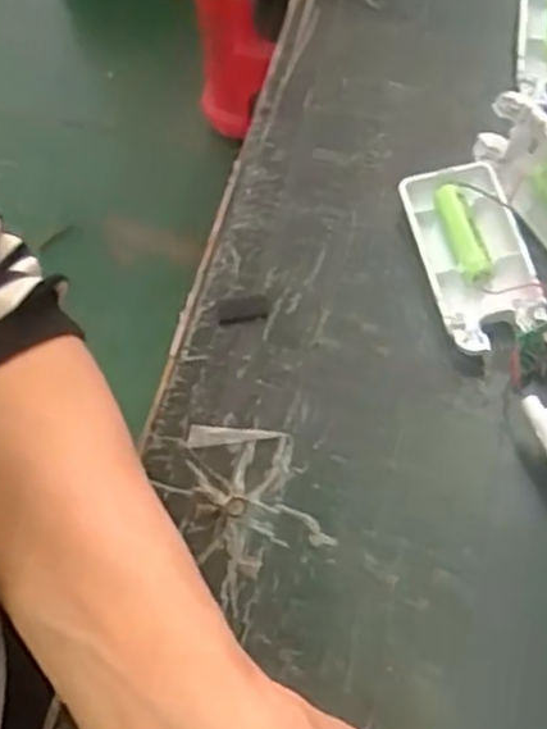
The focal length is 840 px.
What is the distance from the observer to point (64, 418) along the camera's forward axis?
0.310 meters

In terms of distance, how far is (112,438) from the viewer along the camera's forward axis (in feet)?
1.031

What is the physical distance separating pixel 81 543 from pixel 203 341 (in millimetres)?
129

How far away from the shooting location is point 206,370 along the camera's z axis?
1.222 ft

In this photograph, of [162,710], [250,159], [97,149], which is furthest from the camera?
[97,149]

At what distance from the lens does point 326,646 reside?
0.311 metres

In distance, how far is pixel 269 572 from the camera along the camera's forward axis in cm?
32.7

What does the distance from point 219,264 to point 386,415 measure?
0.108 metres

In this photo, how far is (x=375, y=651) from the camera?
309 millimetres

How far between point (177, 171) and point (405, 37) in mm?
1485

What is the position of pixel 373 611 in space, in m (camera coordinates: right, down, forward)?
(0.039, 0.095, 0.316)

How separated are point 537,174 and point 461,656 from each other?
20.9 centimetres

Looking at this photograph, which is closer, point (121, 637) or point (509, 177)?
point (121, 637)

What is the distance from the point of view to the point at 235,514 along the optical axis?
339 millimetres

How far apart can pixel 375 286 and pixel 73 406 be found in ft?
0.469

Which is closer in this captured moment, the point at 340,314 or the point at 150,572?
the point at 150,572

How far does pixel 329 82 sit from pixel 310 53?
2.4cm

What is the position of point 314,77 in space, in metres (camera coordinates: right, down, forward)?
(0.023, -0.145, 0.437)

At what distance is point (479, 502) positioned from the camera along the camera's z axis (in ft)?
1.079

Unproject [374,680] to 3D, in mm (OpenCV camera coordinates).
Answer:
(38, 117, 304)

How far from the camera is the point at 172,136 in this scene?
1854 millimetres

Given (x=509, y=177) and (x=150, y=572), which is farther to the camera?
(x=509, y=177)

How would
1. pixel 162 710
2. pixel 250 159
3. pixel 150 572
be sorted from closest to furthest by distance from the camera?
pixel 162 710 → pixel 150 572 → pixel 250 159
